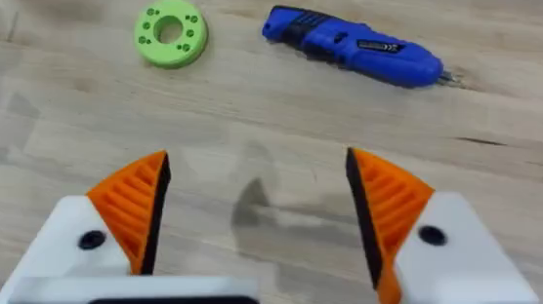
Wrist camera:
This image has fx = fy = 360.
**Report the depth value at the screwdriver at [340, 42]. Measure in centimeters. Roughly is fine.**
40cm or so.

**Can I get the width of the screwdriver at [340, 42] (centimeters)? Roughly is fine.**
Looks like 5cm.

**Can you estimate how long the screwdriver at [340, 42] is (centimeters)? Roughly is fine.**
It measures roughly 23cm.

